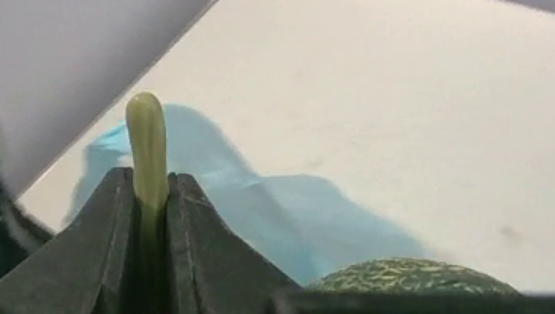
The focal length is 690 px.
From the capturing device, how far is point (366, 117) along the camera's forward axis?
2.473ft

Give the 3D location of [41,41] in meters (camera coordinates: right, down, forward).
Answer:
(-0.288, -0.141, 0.801)

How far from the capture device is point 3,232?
384 millimetres

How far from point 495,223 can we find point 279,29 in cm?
36.9

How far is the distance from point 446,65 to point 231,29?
282mm

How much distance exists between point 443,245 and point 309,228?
119mm

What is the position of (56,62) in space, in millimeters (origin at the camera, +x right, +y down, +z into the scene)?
(-279, -119, 828)

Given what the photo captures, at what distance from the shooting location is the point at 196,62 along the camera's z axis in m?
0.878

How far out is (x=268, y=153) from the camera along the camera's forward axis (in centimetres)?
75.7

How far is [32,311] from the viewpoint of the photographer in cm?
7.2

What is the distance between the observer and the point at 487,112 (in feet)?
2.360

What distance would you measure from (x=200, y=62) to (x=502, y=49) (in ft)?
1.157

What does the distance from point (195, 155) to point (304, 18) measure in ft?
0.799

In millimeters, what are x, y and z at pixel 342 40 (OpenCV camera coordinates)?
(74, -140, 834)

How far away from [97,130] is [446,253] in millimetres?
444

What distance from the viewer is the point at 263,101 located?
807 mm

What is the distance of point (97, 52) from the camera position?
87.3 cm

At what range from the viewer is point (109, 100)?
91.7cm
